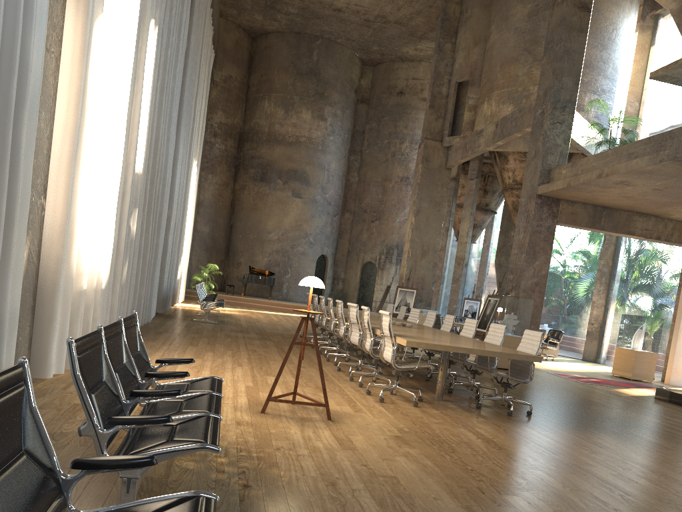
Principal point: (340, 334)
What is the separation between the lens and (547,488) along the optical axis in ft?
13.7

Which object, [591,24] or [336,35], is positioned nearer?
[591,24]

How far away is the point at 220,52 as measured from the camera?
24.3m

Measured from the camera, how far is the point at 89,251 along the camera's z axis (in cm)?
585

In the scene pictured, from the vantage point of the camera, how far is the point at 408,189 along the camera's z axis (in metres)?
26.1

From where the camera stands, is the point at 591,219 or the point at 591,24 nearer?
the point at 591,219

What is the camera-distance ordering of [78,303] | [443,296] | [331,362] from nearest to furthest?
[78,303], [331,362], [443,296]

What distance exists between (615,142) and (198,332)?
964 cm

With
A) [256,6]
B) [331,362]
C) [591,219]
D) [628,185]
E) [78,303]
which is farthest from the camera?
[256,6]

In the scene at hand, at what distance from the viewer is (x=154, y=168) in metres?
9.55

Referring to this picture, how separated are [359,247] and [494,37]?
38.0 feet

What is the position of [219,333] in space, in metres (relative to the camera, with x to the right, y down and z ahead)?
(-2.43, -0.04, 11.72)

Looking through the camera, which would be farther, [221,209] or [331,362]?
[221,209]

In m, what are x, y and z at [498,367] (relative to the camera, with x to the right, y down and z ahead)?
(3.28, 0.67, 12.17)

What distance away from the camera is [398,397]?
23.3 ft

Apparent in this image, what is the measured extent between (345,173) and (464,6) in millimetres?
9383

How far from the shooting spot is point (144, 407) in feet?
11.9

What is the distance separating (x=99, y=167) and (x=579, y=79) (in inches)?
437

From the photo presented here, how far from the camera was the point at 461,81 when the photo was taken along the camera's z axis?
67.9 ft

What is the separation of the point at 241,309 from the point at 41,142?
1601cm

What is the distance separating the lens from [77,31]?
4.87 meters

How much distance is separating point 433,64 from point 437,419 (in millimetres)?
16730

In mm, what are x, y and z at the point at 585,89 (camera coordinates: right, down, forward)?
(6571, -6622, 15757)
